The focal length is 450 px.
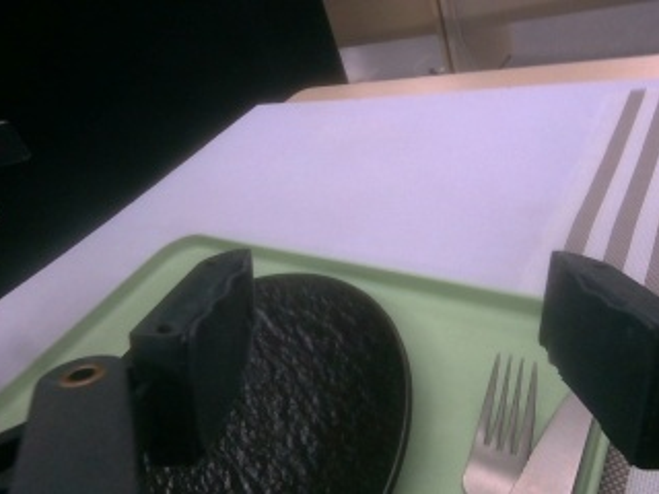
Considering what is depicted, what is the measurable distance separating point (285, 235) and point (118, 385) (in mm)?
329

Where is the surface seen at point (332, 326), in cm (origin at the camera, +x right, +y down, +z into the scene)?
(0.2, 4.5, 25.3)

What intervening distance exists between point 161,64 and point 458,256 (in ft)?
3.576

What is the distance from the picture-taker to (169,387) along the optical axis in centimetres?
6.8

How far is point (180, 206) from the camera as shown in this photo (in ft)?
1.669

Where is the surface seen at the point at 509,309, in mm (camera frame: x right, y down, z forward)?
(98, 34, 237)

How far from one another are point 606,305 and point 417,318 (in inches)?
7.53

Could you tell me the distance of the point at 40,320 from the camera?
0.429 m

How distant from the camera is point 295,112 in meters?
0.613

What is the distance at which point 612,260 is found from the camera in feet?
0.795

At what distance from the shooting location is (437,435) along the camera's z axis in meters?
0.204

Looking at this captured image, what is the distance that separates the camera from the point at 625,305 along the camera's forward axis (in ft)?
0.232

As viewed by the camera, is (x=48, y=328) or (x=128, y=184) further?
(x=128, y=184)

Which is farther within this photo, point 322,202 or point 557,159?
point 322,202

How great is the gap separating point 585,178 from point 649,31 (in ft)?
7.208

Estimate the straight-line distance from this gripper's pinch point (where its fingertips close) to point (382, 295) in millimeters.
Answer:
177

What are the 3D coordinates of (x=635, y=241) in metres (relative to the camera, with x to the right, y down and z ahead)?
(0.176, -0.003, 0.246)

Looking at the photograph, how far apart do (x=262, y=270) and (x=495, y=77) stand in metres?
0.349

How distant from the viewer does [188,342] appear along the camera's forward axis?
67 millimetres

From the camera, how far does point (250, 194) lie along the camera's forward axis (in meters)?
0.472

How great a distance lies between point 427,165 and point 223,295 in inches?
13.33

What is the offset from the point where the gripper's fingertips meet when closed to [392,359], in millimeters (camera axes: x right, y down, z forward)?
(15, 49, 109)

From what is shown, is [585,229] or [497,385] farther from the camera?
[585,229]

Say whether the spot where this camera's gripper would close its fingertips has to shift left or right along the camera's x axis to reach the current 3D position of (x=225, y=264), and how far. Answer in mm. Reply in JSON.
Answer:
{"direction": "left", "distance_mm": 37}

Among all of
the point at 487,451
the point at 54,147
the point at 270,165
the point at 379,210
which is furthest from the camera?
the point at 54,147

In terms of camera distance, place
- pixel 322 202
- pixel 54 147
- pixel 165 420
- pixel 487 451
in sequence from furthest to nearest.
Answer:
1. pixel 54 147
2. pixel 322 202
3. pixel 487 451
4. pixel 165 420

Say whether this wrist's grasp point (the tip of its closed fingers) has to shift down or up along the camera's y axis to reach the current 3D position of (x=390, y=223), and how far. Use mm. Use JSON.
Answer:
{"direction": "up", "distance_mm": 25}
